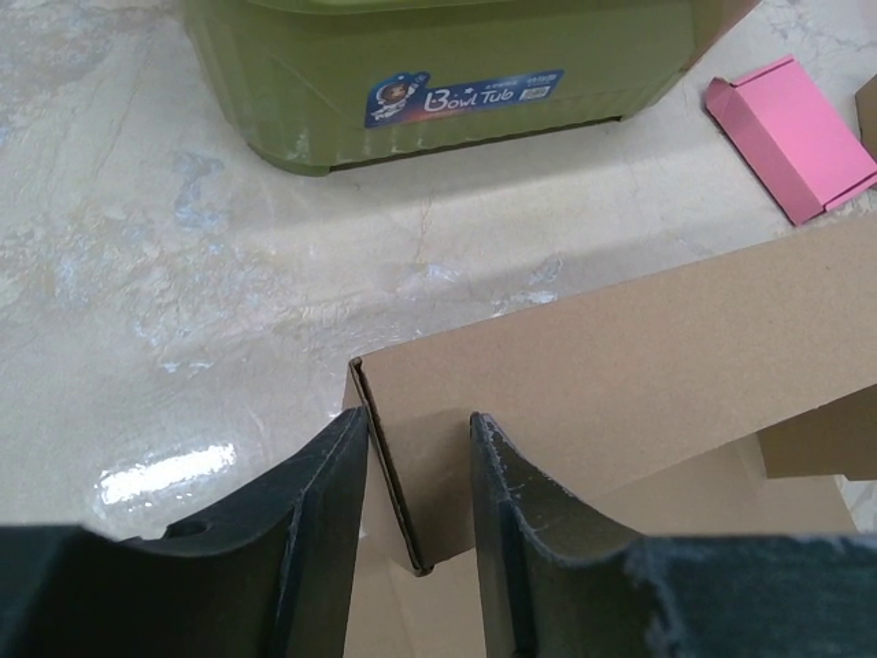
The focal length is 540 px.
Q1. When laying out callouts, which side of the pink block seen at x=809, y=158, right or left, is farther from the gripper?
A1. right

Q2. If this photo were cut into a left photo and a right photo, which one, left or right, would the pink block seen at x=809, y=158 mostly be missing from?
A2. left

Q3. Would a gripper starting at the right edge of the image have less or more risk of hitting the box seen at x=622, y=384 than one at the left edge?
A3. more

